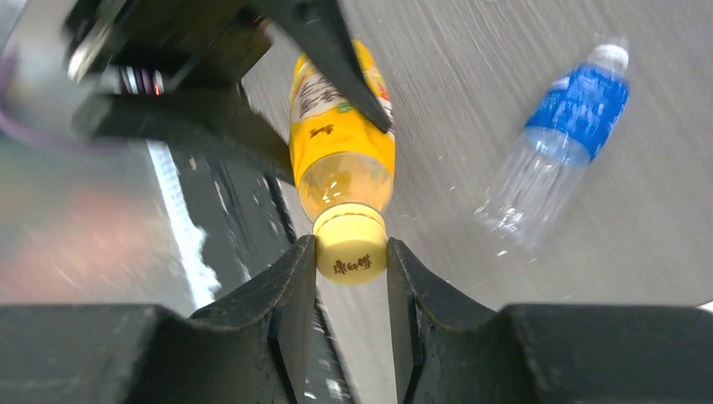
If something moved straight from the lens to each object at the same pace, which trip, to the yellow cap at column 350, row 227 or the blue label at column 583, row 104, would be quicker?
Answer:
the yellow cap
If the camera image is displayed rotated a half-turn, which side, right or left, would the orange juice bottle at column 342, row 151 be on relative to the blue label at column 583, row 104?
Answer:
right
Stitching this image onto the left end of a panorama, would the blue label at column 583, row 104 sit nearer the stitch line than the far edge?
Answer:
yes
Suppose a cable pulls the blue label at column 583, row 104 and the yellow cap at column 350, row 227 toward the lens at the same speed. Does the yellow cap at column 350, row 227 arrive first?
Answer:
yes
